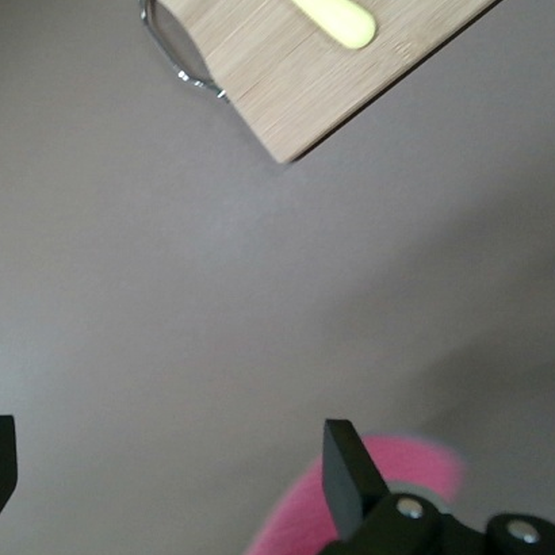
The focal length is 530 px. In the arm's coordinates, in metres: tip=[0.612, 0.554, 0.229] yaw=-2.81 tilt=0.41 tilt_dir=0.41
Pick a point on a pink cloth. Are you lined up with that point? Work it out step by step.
Pink cloth: pixel (297, 531)
Going straight down, the gripper lands at: (318, 280)
Offset right in the image ≈ 0.012 m (as if seen from straight overhead; perspective puts the point's pixel left of the landing spot)
Offset up in the image ≈ -0.115 m
Image right, in the arm's axes = (cos(yaw), sin(yaw)) = (cos(-2.81), sin(-2.81)) = (-0.946, -0.326)
Image up, in the arm's axes = (-sin(yaw), cos(yaw)) = (0.326, -0.946)
Move = offset right × image right + offset up × image up = 0.012 × (-0.946, -0.326) + (-0.115) × (0.326, -0.946) = (-0.049, 0.105) m
Target = tip + move = (0.612, 0.554) + (-0.049, 0.105) = (0.563, 0.659) m
Length of the move = √((-0.049)² + 0.105²) = 0.116 m
Lined up (within 0.02 m)? 0.116 ≥ 0.02, so no
